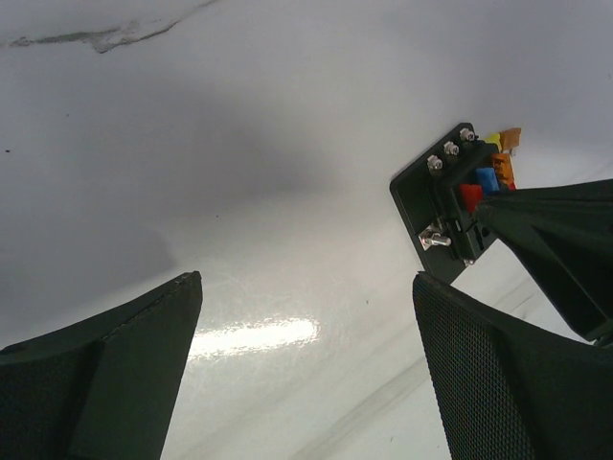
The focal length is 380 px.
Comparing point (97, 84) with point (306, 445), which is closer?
point (97, 84)

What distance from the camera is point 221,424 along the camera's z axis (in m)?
0.18

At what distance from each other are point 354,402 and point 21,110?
0.22 m

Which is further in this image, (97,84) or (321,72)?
(321,72)

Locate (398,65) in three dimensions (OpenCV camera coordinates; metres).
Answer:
(0.048, -0.087, 0.195)

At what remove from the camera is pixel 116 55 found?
0.13 meters

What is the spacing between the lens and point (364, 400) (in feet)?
0.76

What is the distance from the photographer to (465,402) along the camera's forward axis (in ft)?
0.34

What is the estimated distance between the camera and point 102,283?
0.15 metres

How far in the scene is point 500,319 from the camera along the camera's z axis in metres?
0.10

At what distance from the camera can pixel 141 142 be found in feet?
0.47

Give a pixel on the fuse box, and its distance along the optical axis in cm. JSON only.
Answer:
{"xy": [426, 196], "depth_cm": 21.6}

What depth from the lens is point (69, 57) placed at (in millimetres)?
127

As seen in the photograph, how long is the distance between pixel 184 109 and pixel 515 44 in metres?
0.21

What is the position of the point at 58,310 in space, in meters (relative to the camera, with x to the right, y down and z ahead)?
(-0.093, 0.030, 0.140)

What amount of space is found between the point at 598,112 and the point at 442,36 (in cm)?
18.8

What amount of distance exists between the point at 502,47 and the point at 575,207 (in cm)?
13.1

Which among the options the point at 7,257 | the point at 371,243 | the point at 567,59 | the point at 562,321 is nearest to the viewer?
the point at 7,257
